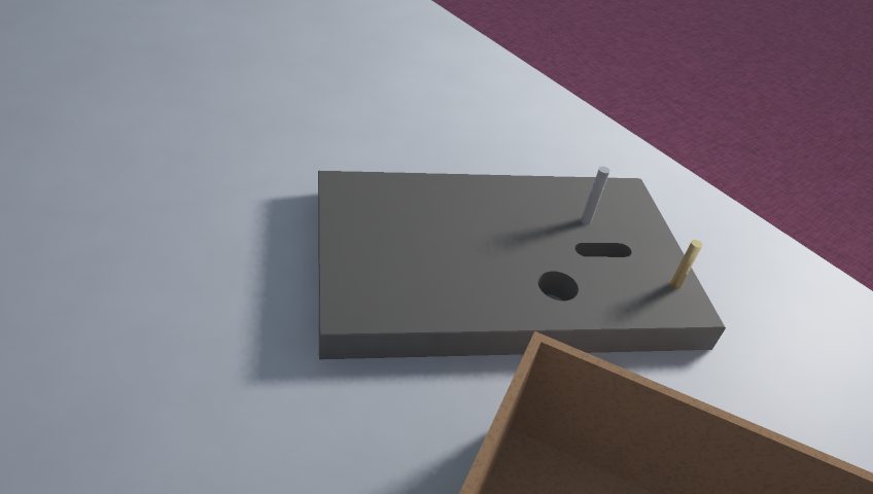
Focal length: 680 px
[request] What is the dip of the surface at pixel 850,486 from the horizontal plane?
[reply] ~90 degrees
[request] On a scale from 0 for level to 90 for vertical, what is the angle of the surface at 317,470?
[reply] ~0 degrees
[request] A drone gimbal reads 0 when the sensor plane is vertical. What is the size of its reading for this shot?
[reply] ~42 degrees
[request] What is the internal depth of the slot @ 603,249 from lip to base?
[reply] ~0.009m
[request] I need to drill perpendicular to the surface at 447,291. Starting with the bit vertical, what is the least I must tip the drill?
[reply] ~0 degrees
